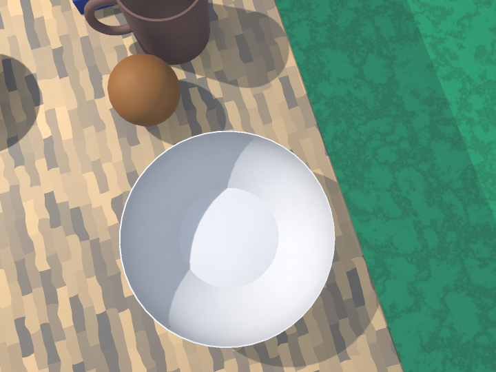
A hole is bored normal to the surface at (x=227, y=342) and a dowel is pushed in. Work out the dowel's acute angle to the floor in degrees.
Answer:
12 deg
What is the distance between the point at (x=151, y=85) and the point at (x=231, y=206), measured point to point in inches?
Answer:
5.9 inches
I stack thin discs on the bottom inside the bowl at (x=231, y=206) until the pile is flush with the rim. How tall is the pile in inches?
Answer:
2.5 inches
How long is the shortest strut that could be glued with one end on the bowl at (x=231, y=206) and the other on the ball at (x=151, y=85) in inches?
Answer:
1.6 inches
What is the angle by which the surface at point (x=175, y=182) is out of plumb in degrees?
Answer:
42 deg
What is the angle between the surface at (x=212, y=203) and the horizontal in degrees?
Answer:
0 deg
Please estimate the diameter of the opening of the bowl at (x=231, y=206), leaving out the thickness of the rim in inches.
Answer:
7.7 inches
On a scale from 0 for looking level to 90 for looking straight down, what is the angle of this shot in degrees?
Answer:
81 deg
